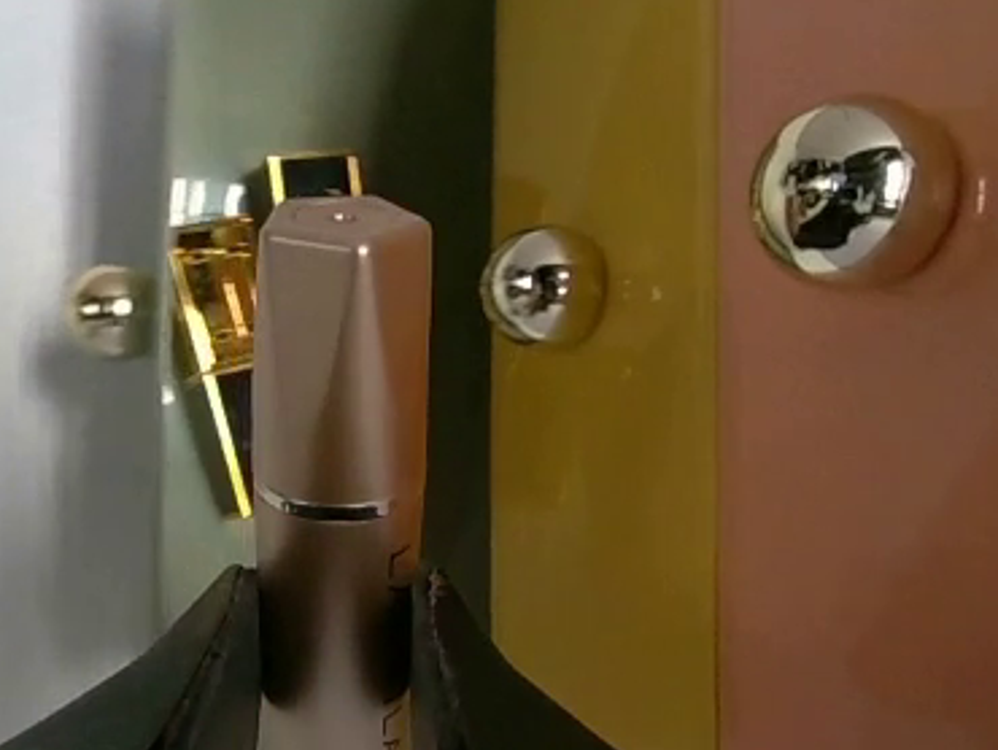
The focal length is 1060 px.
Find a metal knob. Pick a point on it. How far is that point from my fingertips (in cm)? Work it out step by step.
Where the fingertips would meet: at (339, 595), depth ≈ 14.9 cm
Metal knob: at (853, 190), depth ≈ 11.4 cm
Ahead = object depth − fingertip depth = 11.4 − 14.9 = -3.5 cm
Right of the fingertips ≈ 5.7 cm
Down from the fingertips ≈ -4.8 cm
Distance = √(ahead² + right² + down²) = √((-3.5)² + 5.7² + (-4.8)²) = 8.2 cm
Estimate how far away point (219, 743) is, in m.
0.10
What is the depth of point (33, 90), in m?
0.30
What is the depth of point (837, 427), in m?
0.13
